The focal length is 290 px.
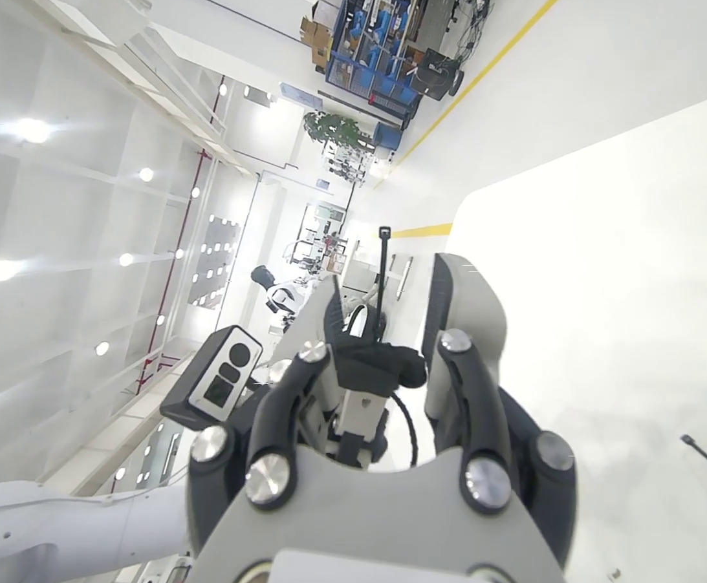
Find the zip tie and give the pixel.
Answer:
[383, 266]

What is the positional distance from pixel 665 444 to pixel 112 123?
6558 mm

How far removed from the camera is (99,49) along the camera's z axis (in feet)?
12.973

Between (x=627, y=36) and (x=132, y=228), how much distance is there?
6696mm

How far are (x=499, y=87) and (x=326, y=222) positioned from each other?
5.046 meters

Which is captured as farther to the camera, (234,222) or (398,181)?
(234,222)

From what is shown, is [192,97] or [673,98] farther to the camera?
[192,97]

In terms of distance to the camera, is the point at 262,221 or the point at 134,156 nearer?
the point at 134,156

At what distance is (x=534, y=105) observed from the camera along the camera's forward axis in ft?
5.023

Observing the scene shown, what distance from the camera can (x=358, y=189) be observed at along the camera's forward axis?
648.1 cm

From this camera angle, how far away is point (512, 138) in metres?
1.669

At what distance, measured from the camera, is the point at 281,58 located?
13.879ft

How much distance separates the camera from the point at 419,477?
6.1 centimetres

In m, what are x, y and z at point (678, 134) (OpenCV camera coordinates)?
(0.292, -0.142, 0.223)

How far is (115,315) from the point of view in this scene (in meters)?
5.564

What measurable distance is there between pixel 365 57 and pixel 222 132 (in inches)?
157.01

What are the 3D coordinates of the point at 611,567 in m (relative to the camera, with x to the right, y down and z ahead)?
(0.191, 0.202, 0.205)

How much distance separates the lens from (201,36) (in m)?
4.108
